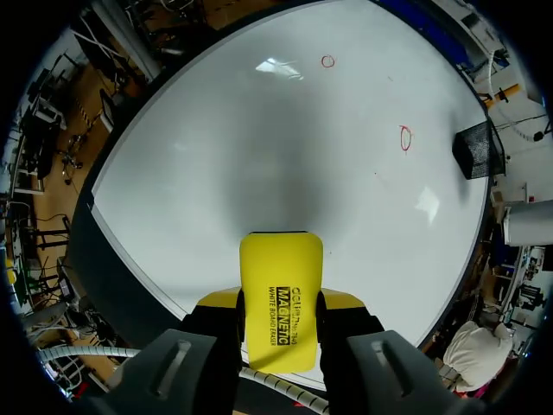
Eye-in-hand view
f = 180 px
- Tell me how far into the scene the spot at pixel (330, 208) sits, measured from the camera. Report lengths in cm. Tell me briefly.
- Around 18.2 centimeters.
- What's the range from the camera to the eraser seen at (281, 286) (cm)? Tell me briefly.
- Approximately 9.0 centimeters.
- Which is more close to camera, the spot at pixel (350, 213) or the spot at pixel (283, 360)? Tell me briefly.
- The spot at pixel (283, 360) is closer to the camera.
